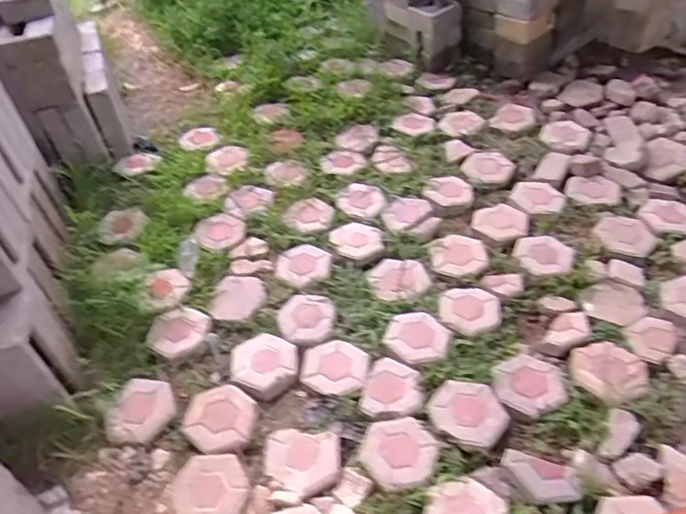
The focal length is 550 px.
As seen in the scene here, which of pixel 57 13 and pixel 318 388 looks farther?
pixel 57 13

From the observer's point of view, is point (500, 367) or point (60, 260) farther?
point (60, 260)

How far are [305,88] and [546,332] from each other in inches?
65.52

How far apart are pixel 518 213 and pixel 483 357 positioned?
0.717 meters

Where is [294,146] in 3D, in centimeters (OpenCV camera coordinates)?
(-22.2, -50.2, 247.4)

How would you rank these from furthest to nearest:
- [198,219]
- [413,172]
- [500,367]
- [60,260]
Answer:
[413,172] > [198,219] > [60,260] > [500,367]

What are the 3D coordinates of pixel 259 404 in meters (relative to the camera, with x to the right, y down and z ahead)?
(-0.252, 0.445, 1.642)

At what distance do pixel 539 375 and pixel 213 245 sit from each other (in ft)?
4.073

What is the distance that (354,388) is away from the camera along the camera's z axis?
1650 millimetres

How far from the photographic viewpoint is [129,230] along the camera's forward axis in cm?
211.4

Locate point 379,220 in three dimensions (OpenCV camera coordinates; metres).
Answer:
(0.146, -0.148, 2.185)

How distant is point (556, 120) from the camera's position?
265.4 centimetres

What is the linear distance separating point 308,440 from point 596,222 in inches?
56.55

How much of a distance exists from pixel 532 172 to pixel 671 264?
0.672m

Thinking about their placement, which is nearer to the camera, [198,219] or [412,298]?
[412,298]

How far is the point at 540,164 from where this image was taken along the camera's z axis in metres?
2.419

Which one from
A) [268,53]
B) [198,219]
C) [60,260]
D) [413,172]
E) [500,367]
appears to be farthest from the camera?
[268,53]

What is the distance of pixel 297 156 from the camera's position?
2456mm

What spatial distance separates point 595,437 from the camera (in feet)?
4.946

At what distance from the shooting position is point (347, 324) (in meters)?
1.824

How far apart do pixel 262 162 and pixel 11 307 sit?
1.204 metres

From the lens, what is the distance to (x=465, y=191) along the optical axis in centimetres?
227.3

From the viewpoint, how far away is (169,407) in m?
1.617
